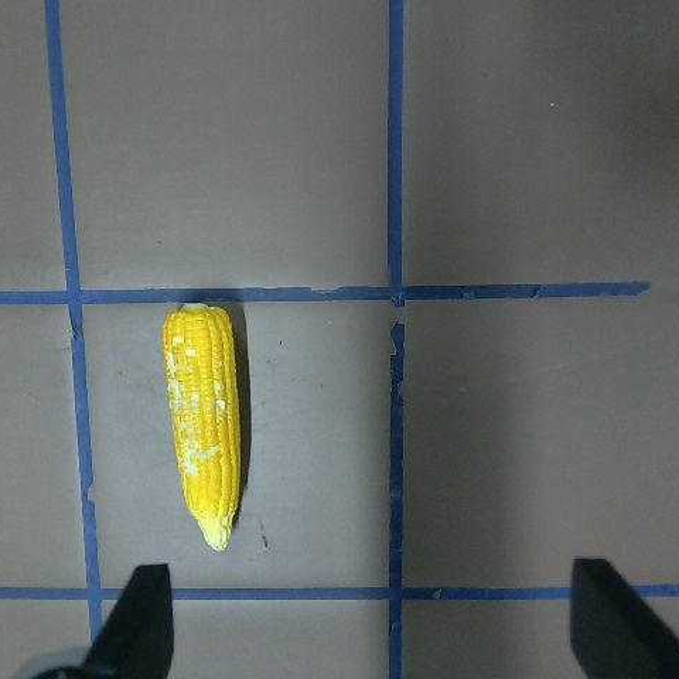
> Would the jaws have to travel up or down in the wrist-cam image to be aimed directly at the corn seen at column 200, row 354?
up
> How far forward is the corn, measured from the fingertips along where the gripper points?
around 28.2 cm
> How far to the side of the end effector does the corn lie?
left: 9.1 cm
